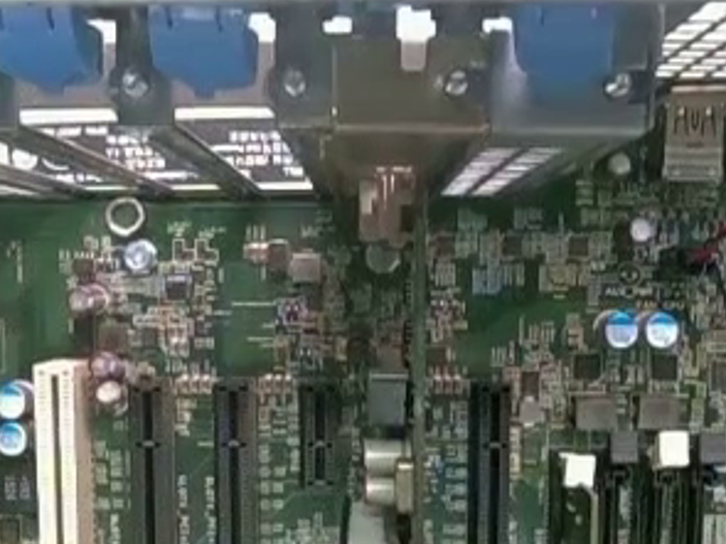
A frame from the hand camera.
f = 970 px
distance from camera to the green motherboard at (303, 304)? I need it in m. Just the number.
0.235
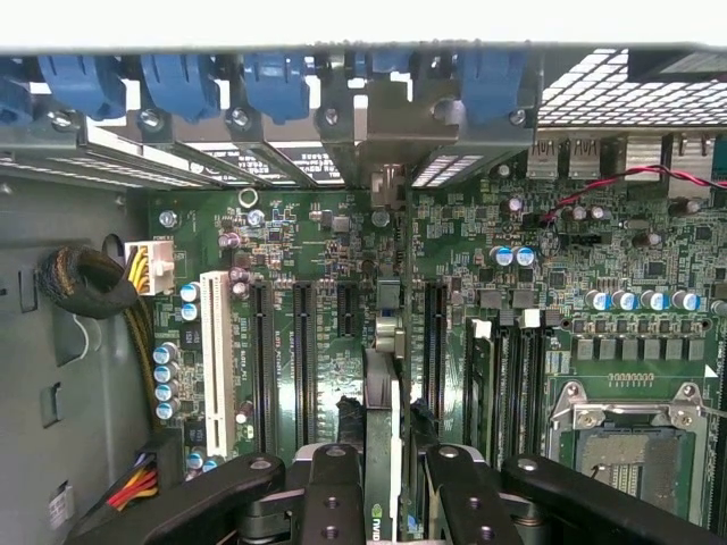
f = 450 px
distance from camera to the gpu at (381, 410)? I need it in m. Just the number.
0.134
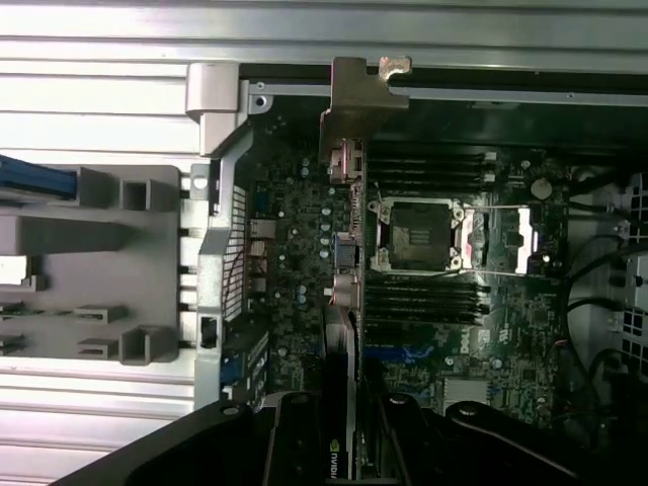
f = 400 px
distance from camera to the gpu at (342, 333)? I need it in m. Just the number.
0.144
